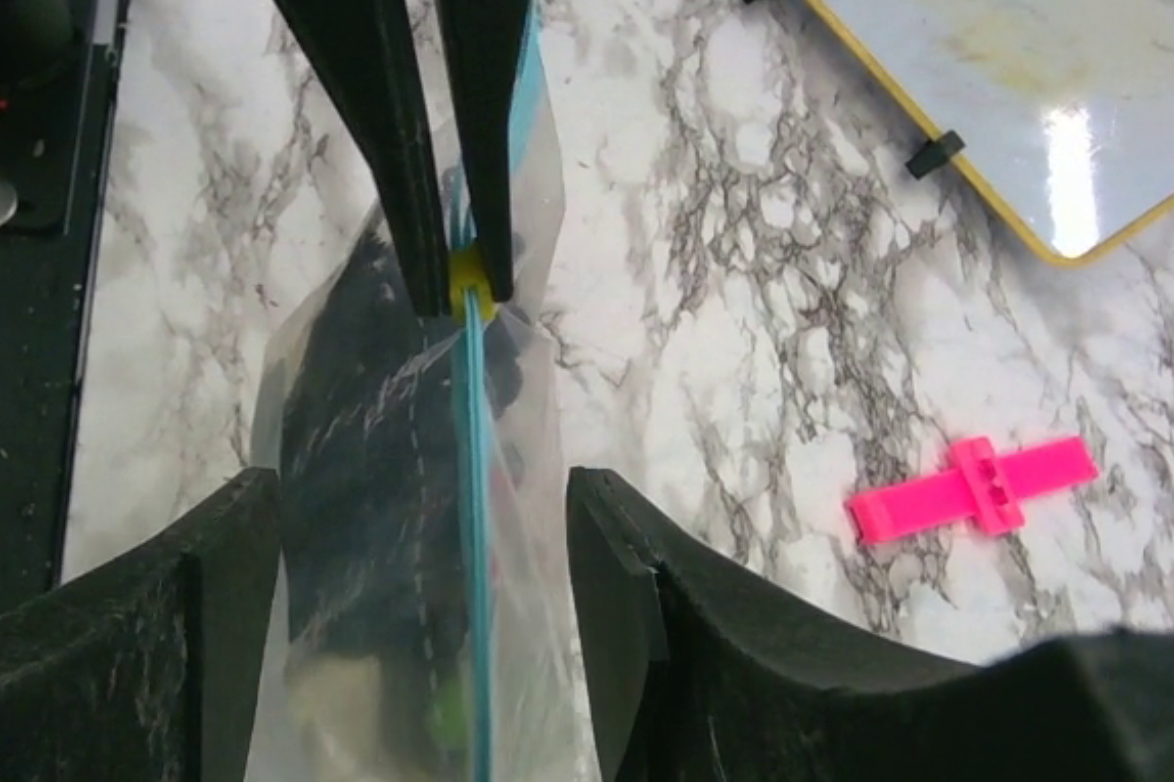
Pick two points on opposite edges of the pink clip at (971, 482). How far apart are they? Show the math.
Physical size ≈ 4.1 cm
Opposite edges: (969, 441), (974, 518)
Size in pixels = √((974 − 969)² + (518 − 441)²) = 77 px
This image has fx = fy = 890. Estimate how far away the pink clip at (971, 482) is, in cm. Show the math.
Depth = focal length × physical size / size in pixels = 890 × 4.1 / 77 = 47.4 cm
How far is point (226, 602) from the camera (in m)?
0.111
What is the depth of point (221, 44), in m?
0.458
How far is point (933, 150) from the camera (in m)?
0.508
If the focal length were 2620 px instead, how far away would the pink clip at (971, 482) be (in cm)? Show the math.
Depth = focal length × physical size / size in pixels = 2620 × 4.1 / 77 = 139.5 cm
